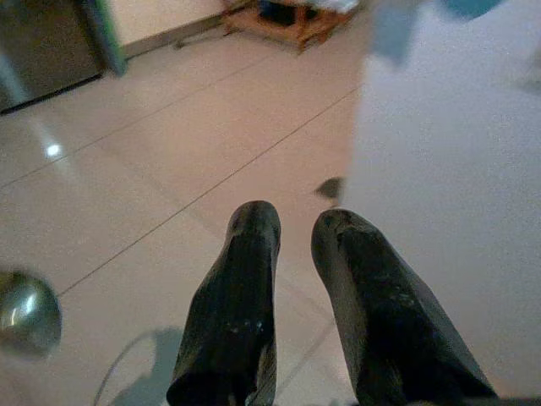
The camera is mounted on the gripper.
- In this picture, how far from the camera is the point at [357, 233]?
- 0.078 m from the camera.
- From this vantage point, how far off is the point at [117, 297]?
- Looks like 0.874 m.
- closer to camera: the point at [126, 235] or the point at [407, 79]?
- The point at [407, 79] is in front.
- Give me the depth of the point at [350, 262].
- Close to 0.073 m.
- The point at [110, 301] and the point at [408, 42]: which is further from the camera?
- Probably the point at [110, 301].
- What's the distance between the point at [110, 301] and the point at [126, 235]?
- The distance is about 0.209 m.
